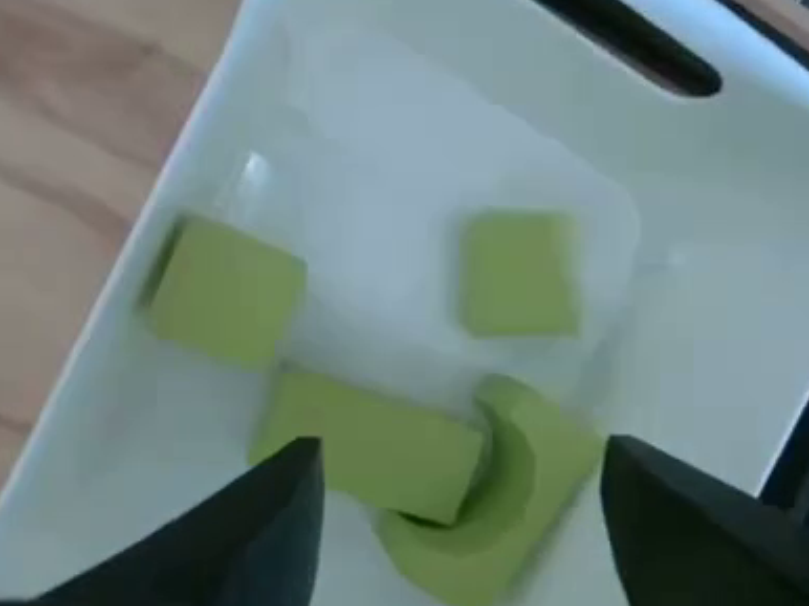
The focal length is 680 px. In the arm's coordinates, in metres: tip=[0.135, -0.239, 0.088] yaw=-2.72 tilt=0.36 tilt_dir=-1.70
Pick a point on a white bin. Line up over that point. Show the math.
White bin: at (770, 221)
Going straight down, the gripper lands at: (383, 405)
Offset right in the image ≈ 0.085 m
Offset up in the image ≈ 0.047 m
Image right, in the arm's axes = (cos(yaw), sin(yaw)) = (cos(-2.72), sin(-2.72)) = (-0.912, -0.409)
Image up, in the arm's axes = (-sin(yaw), cos(yaw)) = (0.409, -0.912)
Move = offset right * image right + offset up * image up = 0.085 * (-0.912, -0.409) + 0.047 * (0.409, -0.912) = (-0.058, -0.078) m
Goal = tip + move = (0.135, -0.239) + (-0.058, -0.078) = (0.077, -0.317) m
Length of the move = sqrt((-0.058)^2 + (-0.078)^2) = 0.097 m
Lined up before the move (within 0.02 m)? 0.097 >= 0.02, so no
